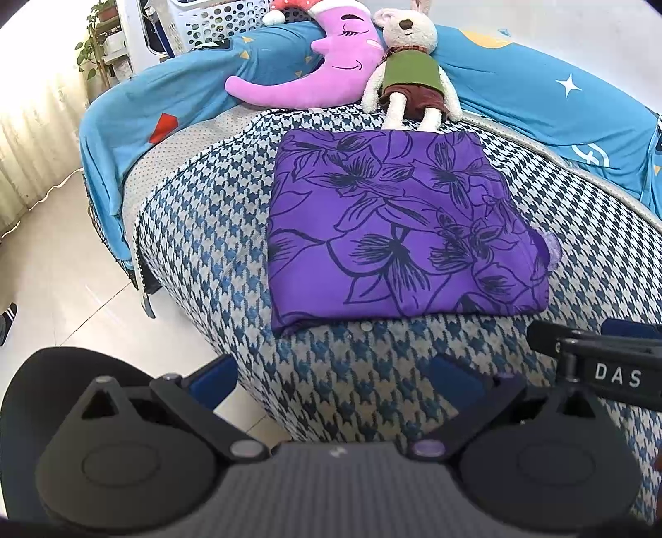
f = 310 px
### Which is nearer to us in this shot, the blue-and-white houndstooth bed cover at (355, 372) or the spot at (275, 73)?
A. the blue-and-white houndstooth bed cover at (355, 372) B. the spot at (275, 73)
A

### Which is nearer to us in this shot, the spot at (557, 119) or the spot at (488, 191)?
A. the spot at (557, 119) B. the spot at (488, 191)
B

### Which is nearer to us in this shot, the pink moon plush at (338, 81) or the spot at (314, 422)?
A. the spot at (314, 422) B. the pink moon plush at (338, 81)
A

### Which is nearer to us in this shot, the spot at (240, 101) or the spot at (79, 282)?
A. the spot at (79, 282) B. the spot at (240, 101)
B

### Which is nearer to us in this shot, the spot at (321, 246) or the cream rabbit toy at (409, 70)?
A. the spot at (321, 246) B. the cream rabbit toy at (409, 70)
A

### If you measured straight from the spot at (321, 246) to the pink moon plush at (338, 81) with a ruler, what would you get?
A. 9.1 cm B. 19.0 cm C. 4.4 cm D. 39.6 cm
D

